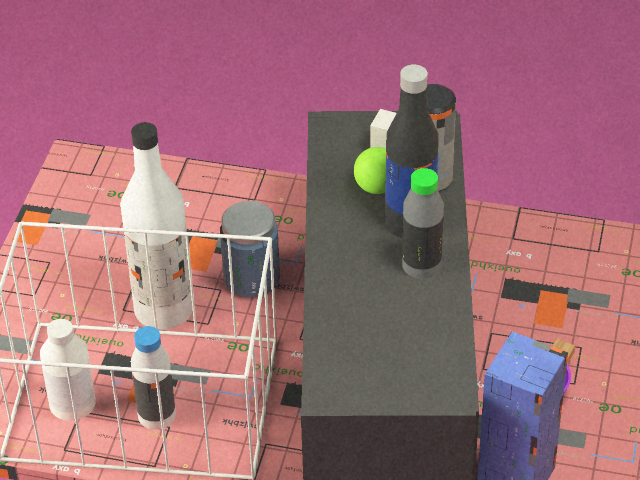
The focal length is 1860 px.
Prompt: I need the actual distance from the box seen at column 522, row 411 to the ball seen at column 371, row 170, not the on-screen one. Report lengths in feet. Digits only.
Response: 1.2

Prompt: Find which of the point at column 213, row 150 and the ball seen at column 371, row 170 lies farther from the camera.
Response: point at column 213, row 150

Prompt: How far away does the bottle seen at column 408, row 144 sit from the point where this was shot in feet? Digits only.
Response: 6.9

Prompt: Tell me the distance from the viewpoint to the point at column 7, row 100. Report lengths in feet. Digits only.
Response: 13.0

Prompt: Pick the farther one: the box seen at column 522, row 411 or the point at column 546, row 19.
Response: point at column 546, row 19

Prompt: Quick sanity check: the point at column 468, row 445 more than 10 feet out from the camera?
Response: no

